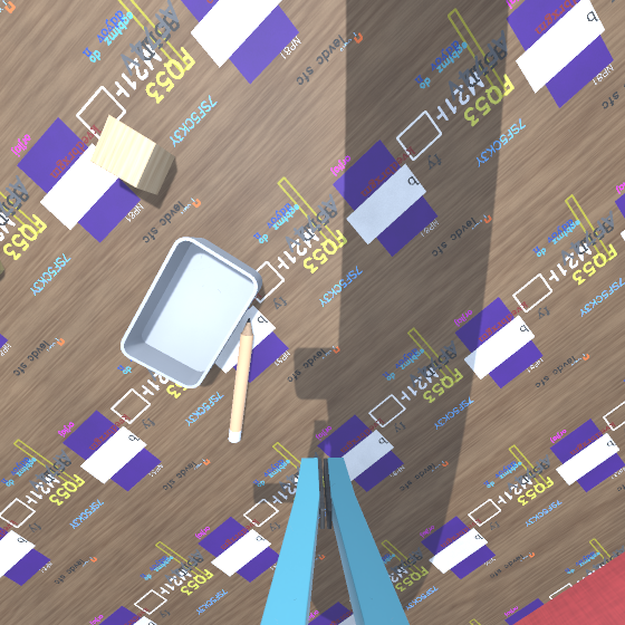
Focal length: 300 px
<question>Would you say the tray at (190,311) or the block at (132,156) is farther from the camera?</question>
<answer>The tray</answer>
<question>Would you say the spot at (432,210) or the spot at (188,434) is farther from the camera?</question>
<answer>The spot at (188,434)</answer>
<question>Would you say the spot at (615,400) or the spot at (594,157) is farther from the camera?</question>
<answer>The spot at (615,400)</answer>
